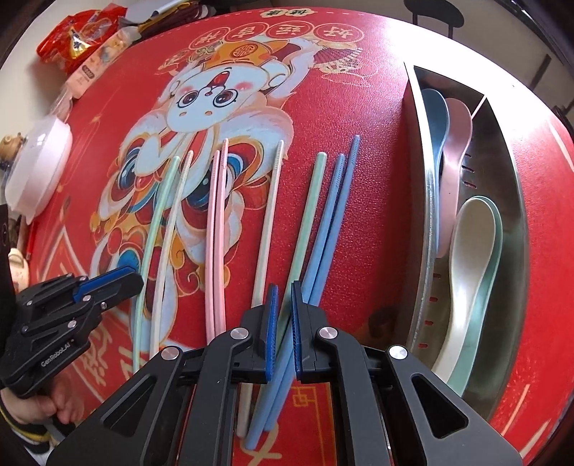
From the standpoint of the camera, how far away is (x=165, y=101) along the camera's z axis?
0.211m

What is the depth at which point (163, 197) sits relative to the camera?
0.171 m

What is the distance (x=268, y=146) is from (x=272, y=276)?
10.1 centimetres

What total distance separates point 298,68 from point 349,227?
0.185 metres

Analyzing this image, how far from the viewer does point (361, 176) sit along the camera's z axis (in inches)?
5.82

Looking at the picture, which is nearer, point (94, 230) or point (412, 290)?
point (412, 290)

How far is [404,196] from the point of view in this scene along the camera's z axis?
0.458 ft

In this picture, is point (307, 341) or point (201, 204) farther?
point (201, 204)

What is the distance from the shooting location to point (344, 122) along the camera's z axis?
0.161m

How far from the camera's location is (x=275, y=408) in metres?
0.115

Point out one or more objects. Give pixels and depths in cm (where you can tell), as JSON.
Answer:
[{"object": "white lidded bowl", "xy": [36, 165]}, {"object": "steel utensil tray", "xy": [427, 201], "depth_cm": 9.6}, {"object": "green chopstick", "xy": [305, 222], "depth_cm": 14.1}, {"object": "red printed tablecloth", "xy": [373, 222], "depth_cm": 13.9}]

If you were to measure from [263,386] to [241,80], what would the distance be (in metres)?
0.282

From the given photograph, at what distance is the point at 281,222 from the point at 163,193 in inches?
4.33

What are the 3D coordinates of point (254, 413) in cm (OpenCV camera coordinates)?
(-1.9, 11.9, 11.5)

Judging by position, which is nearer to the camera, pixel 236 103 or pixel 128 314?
pixel 128 314

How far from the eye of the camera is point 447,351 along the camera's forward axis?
0.092 meters

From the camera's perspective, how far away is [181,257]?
0.155 meters

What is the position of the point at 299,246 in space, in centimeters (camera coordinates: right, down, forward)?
(1.0, 0.5, 13.8)
